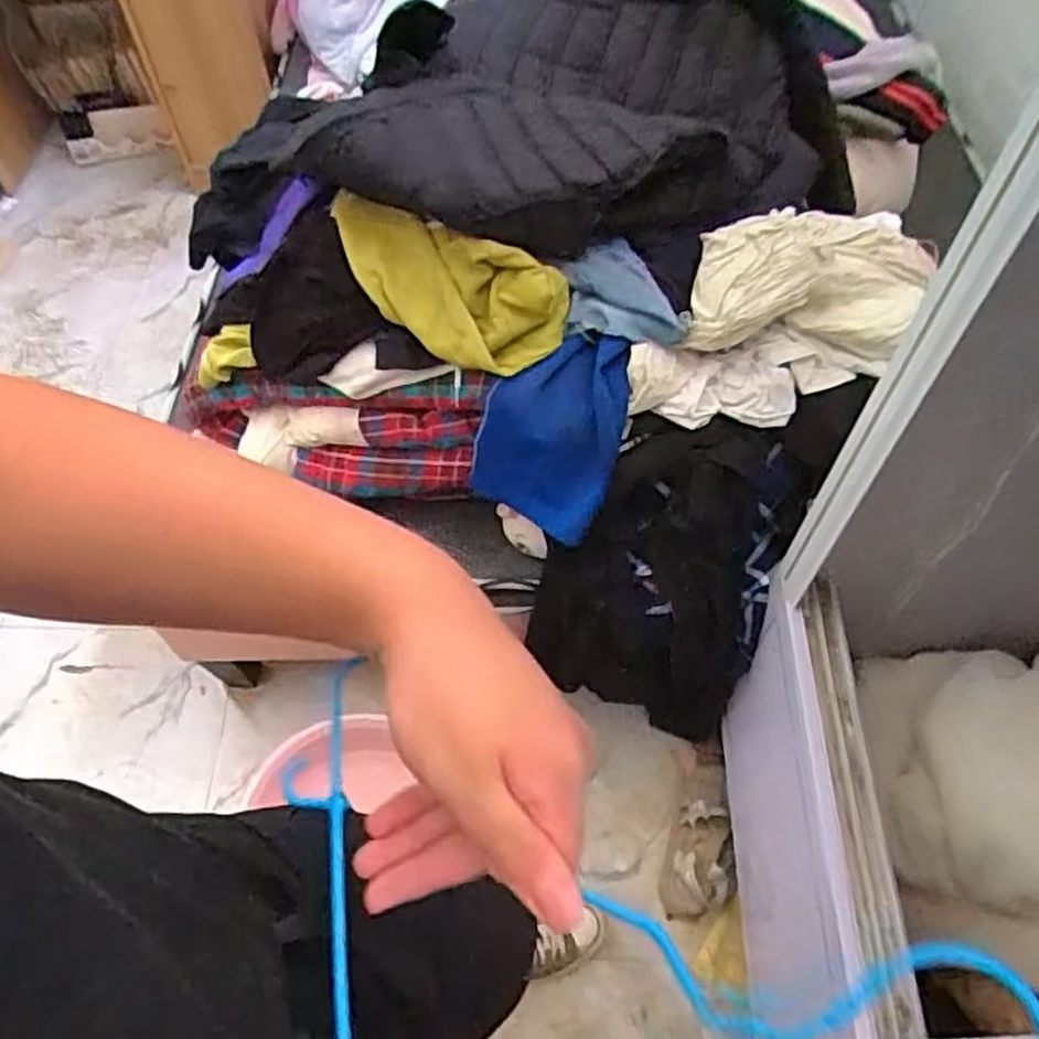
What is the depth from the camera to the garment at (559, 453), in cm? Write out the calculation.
Edge pixels: (612, 337), (550, 538)
Physical size across the view ≈ 27.3 cm
Size in pixels = √((612 - 550)² + (538 - 337)²) = 210 px
Focal length ≈ 820 px
Distance = focal length × physical size / size in pixels = 820 × 27.3 / 210 = 106.6 cm
